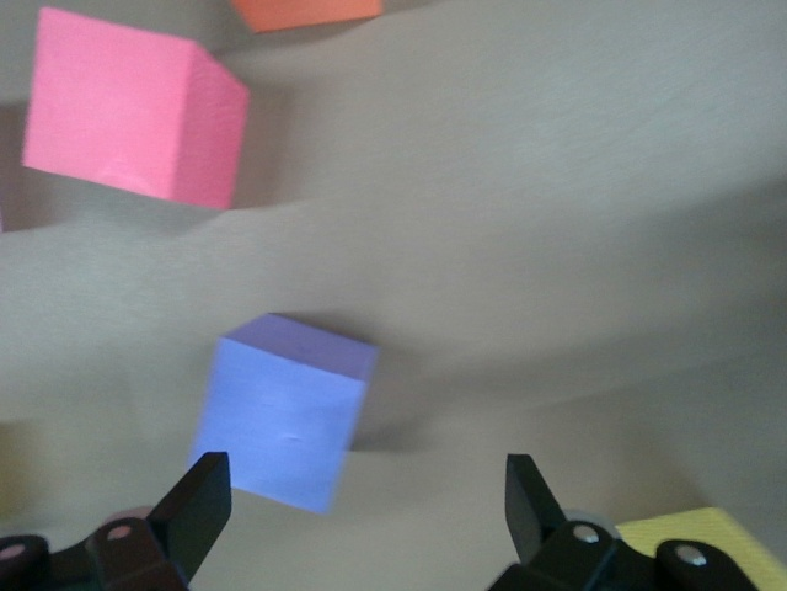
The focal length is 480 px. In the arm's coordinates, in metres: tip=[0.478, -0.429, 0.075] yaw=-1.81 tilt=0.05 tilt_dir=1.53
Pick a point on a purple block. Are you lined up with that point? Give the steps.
Purple block: pixel (288, 384)
Going straight down, the gripper lands at: (385, 404)
Gap right in the image ~ -0.032 m
Gap up in the image ~ 0.027 m
Image right, in the arm's axes = (cos(yaw), sin(yaw)) = (cos(-1.81), sin(-1.81)) = (-0.237, -0.972)
Image up, in the arm's axes = (-sin(yaw), cos(yaw)) = (0.972, -0.237)
Move = gap right * image right + gap up * image up = -0.032 * (-0.237, -0.972) + 0.027 * (0.972, -0.237) = (0.034, 0.025) m
Target = tip + move = (0.478, -0.429) + (0.034, 0.025) = (0.512, -0.404) m
Distance to move = sqrt(0.034**2 + 0.025**2) = 0.042 m
Lined up (within 0.02 m)? 0.042 >= 0.02, so no
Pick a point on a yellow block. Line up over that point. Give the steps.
Yellow block: pixel (708, 526)
Going straight down, the gripper lands at: (385, 404)
Gap right in the image ~ 0.159 m
Gap up in the image ~ -0.059 m
Image right, in the arm's axes = (cos(yaw), sin(yaw)) = (cos(-1.81), sin(-1.81)) = (-0.237, -0.972)
Image up, in the arm's axes = (-sin(yaw), cos(yaw)) = (0.972, -0.237)
Move = gap right * image right + gap up * image up = 0.159 * (-0.237, -0.972) + (-0.059) * (0.972, -0.237) = (-0.095, -0.141) m
Target = tip + move = (0.478, -0.429) + (-0.095, -0.141) = (0.383, -0.570) m
Distance to move = sqrt((-0.095)**2 + (-0.141)**2) = 0.170 m
Lined up already (within 0.02 m)? 0.170 >= 0.02, so no
